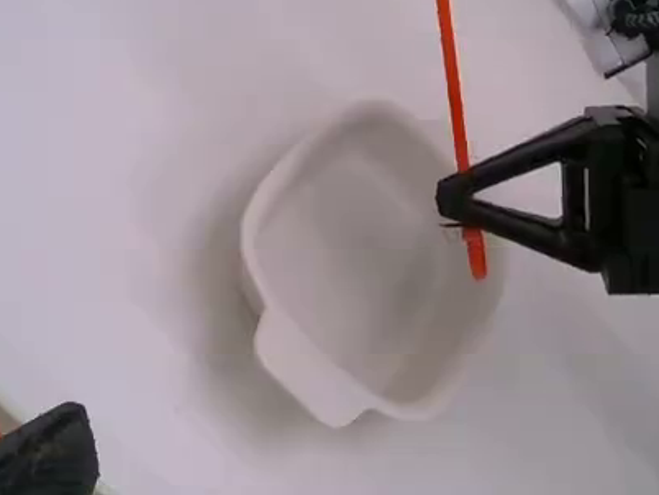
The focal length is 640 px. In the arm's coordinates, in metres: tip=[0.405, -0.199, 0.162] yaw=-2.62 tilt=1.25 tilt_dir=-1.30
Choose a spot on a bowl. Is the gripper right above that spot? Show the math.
Bowl: pixel (341, 297)
Where the gripper would land: below the image
Gap right in the image ≈ 0.099 m
Gap up in the image ≈ 0.159 m
Image right, in the arm's axes = (cos(yaw), sin(yaw)) = (cos(-2.62), sin(-2.62)) = (-0.867, -0.498)
Image up, in the arm's axes = (-sin(yaw), cos(yaw)) = (0.498, -0.867)
Move = gap right × image right + gap up × image up = 0.099 × (-0.867, -0.498) + 0.159 × (0.498, -0.867) = (-0.007, -0.187) m
New position = tip + move = (0.405, -0.199) + (-0.007, -0.187) = (0.398, -0.386) m
Distance to move = √((-0.007)² + (-0.187)²) = 0.187 m
Lined up (within 0.02 m)? 0.187 ≥ 0.02, so no
